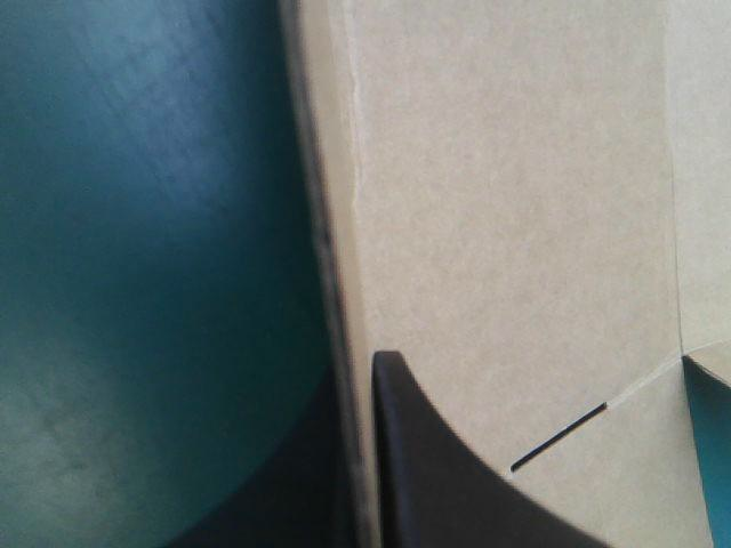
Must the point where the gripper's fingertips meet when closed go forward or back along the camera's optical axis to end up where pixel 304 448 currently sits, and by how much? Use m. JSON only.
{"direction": "back", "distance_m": 0.039}

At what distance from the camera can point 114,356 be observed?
229mm

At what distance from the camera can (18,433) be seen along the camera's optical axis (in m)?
0.222

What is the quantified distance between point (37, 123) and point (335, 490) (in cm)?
20.2

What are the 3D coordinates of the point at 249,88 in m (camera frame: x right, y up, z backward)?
(-0.046, 0.065, -0.233)

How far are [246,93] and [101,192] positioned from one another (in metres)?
0.069

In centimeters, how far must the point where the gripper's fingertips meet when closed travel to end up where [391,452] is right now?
4.0

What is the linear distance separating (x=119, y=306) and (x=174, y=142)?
0.070 m

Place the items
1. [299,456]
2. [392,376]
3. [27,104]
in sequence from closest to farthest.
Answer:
[299,456] → [392,376] → [27,104]

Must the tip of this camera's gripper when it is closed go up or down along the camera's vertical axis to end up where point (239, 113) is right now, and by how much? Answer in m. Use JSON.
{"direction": "up", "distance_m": 0.086}

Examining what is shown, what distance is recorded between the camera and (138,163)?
224 millimetres

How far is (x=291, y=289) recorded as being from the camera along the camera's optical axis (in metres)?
0.243

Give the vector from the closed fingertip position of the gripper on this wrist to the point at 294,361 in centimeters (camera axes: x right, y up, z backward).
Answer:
(-3.1, -1.9, -12.5)

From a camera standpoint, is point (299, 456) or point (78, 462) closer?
point (299, 456)

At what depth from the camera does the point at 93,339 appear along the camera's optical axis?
0.743ft

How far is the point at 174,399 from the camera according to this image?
9.25 inches

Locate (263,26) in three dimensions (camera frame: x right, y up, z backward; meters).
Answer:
(-0.040, 0.090, -0.232)

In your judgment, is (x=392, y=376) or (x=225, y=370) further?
(x=225, y=370)

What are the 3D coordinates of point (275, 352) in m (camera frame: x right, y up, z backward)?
(-0.037, -0.046, -0.243)

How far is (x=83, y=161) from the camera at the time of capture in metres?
0.220

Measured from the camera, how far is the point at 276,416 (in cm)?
24.5

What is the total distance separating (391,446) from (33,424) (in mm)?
198

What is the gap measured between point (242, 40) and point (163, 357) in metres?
0.134

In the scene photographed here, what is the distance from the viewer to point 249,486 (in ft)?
0.235

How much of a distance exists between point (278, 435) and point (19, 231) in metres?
0.132

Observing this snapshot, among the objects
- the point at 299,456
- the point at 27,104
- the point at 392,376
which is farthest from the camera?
the point at 27,104

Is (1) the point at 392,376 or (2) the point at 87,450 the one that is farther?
(2) the point at 87,450
